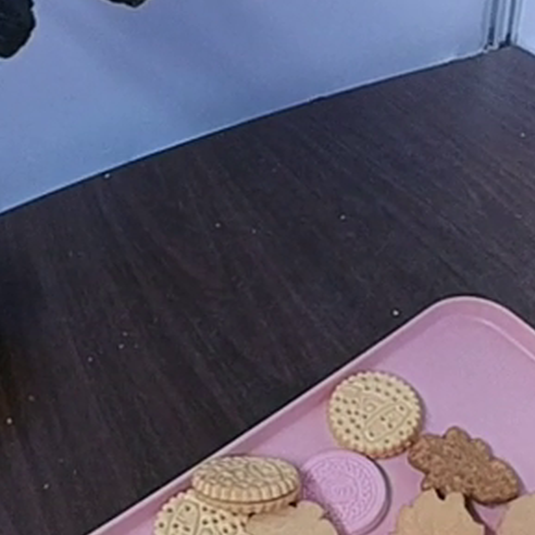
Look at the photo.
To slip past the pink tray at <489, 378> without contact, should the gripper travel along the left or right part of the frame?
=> left
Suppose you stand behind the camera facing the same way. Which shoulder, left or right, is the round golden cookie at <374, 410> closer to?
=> right
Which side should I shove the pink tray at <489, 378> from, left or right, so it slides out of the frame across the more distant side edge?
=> right
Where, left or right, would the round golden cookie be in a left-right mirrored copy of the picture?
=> left
